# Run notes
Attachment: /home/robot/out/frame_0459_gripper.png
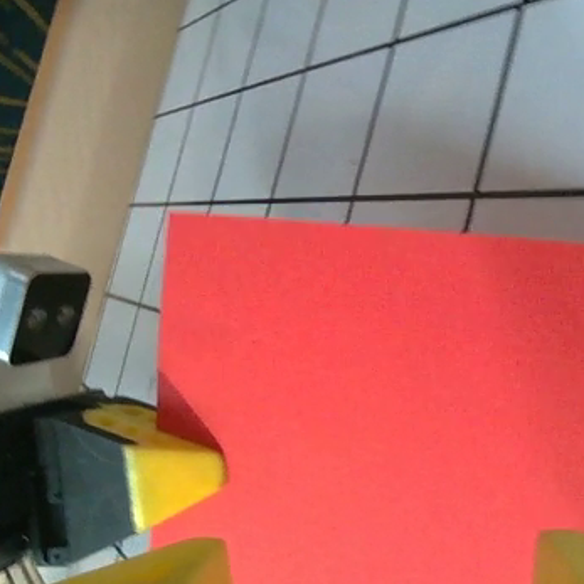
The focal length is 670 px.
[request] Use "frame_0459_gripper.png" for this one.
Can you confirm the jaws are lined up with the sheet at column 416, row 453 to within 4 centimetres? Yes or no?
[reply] No
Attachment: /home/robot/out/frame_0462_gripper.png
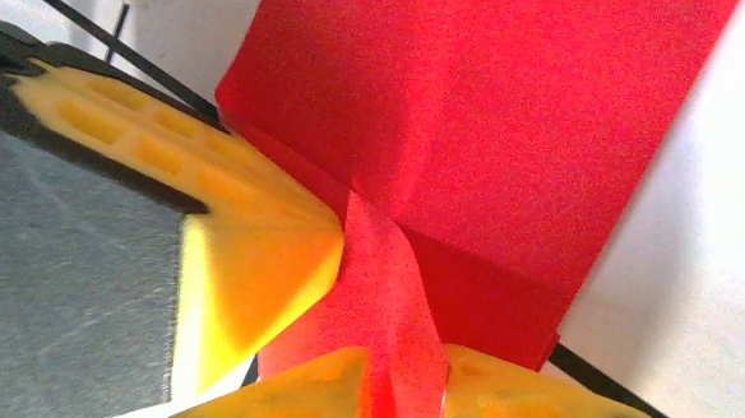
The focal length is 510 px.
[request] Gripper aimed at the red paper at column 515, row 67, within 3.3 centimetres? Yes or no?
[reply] No
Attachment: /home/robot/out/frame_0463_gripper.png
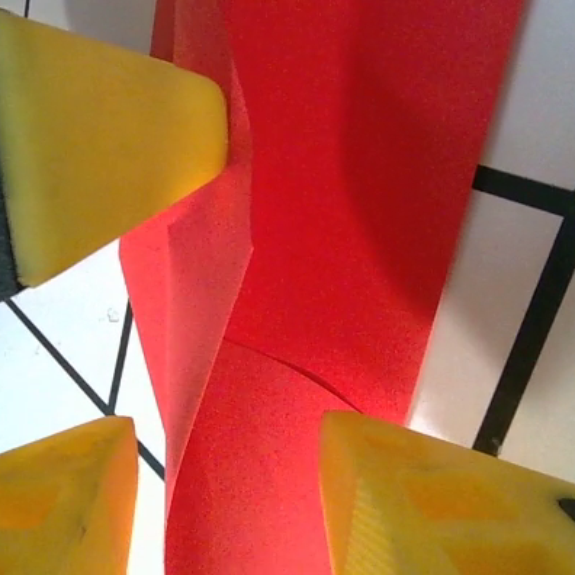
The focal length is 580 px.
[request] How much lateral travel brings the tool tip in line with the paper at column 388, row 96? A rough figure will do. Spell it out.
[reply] Three centimetres right
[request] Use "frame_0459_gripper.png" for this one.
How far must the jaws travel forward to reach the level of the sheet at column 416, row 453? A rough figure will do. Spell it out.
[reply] Thirteen centimetres
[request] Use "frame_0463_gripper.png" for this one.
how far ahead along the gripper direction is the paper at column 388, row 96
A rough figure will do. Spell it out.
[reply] Three centimetres
